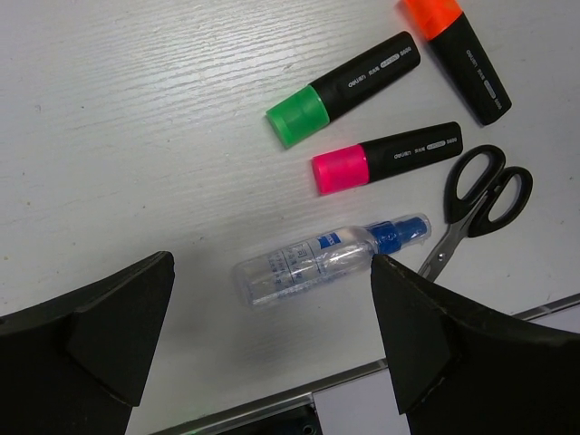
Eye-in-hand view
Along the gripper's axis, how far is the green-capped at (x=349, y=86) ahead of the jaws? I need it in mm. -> 122
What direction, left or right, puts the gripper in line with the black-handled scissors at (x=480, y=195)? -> right
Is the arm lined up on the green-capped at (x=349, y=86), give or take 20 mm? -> No
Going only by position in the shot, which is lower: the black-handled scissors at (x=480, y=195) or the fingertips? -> The fingertips
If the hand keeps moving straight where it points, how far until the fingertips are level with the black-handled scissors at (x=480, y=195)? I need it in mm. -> 97
